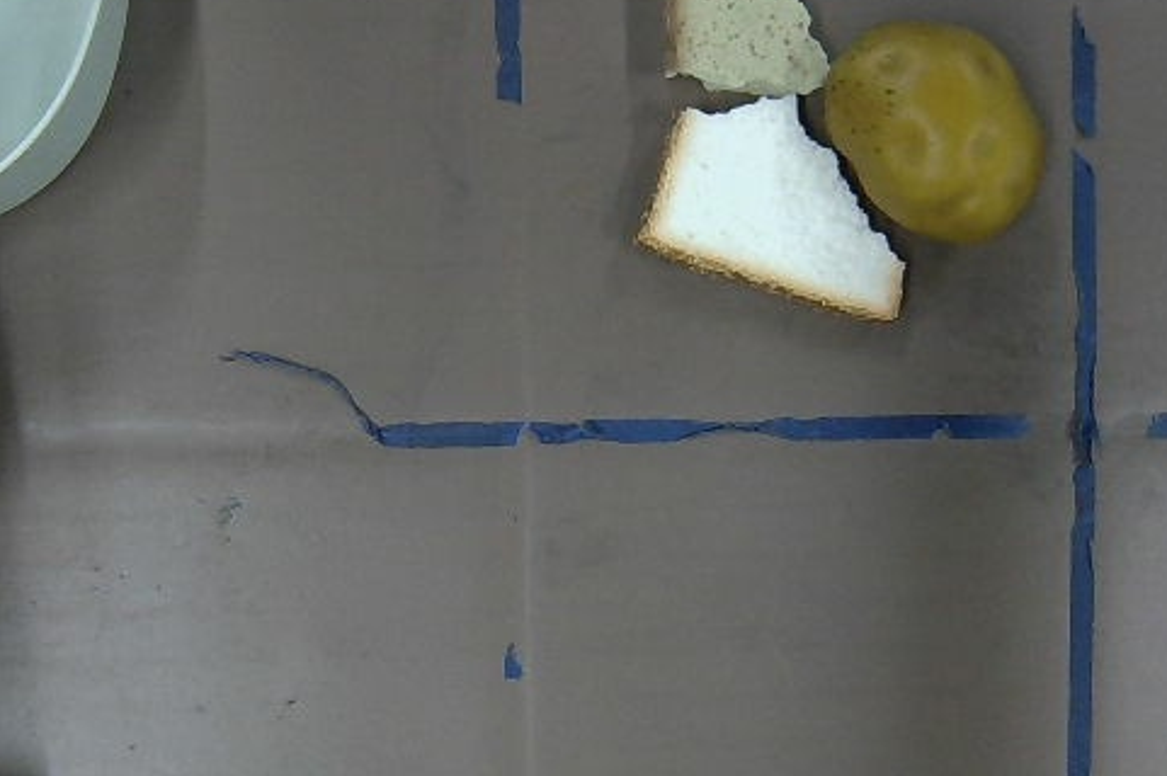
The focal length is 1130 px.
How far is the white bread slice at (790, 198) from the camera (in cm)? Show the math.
True size ≈ 6.0 cm
Endpoints: (764, 285), (808, 139)
Size in pixels = √((808 - 764)² + (285 - 139)²) = 152 px
Depth = focal length × true size / size in pixels = 1130 × 6.0 / 152 = 44.6 cm
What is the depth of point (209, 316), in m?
0.458
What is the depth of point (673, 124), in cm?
45.9
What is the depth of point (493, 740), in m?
0.469
